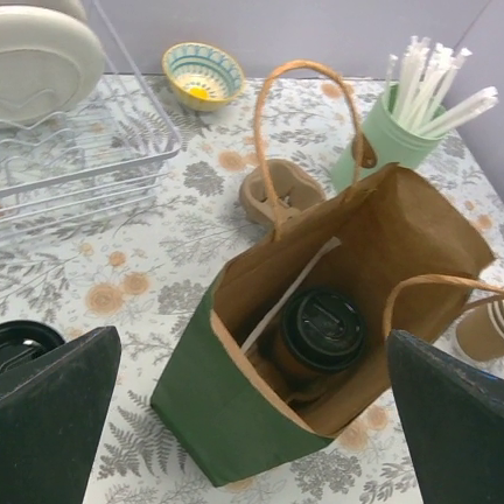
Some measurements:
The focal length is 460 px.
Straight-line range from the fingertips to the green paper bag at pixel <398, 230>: 28.3 cm.
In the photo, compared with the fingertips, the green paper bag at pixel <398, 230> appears higher.
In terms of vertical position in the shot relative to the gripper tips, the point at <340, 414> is further down.
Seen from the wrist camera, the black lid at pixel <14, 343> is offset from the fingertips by 23.2 cm to the left.
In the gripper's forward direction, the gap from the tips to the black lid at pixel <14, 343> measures 15.3 cm.
